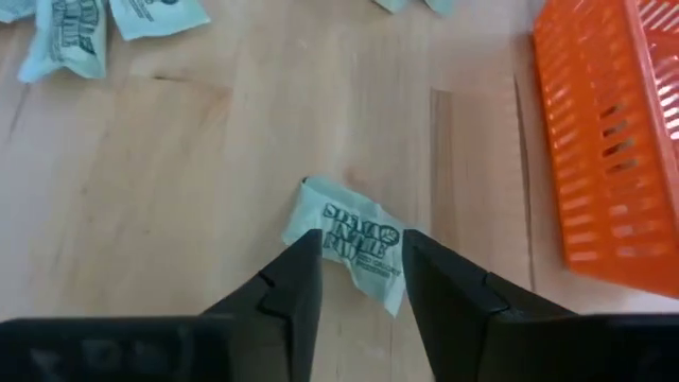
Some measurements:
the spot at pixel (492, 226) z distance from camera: 144 mm
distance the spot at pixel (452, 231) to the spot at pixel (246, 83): 106 mm
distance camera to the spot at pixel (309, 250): 89 mm
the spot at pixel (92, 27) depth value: 136 mm
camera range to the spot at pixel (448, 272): 76 mm
